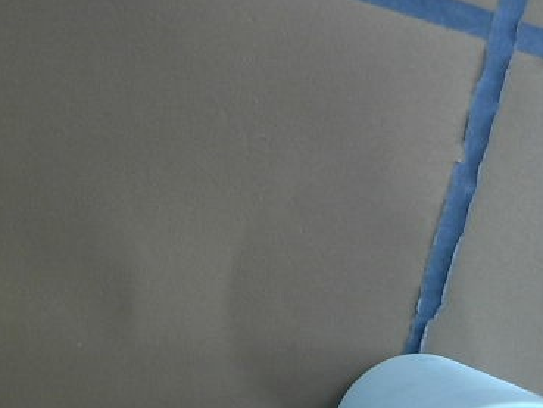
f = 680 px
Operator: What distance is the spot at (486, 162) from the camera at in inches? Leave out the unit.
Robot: 9.1
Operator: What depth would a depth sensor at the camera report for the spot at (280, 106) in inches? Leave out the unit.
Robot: 8.9
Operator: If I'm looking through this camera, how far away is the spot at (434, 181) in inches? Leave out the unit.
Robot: 9.1
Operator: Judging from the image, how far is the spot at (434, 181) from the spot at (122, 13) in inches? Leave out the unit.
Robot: 4.6
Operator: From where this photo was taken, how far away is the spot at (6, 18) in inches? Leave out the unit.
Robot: 8.7
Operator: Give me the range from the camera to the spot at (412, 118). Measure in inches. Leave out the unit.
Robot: 9.0
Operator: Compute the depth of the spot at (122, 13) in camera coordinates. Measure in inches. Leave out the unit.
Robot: 8.8
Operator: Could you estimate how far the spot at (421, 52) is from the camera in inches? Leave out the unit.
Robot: 9.0
